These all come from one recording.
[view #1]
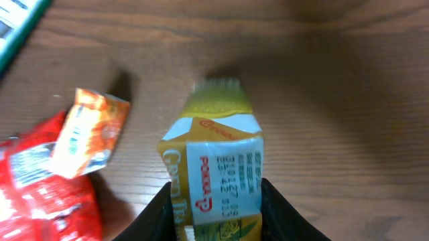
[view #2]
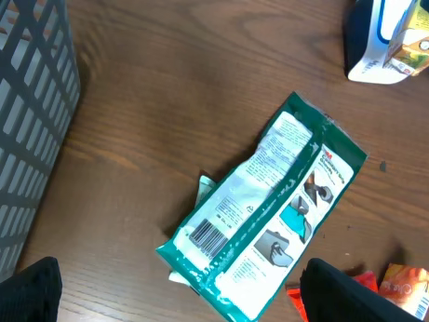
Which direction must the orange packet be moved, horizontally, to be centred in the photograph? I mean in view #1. Right
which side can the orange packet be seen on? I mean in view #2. Right
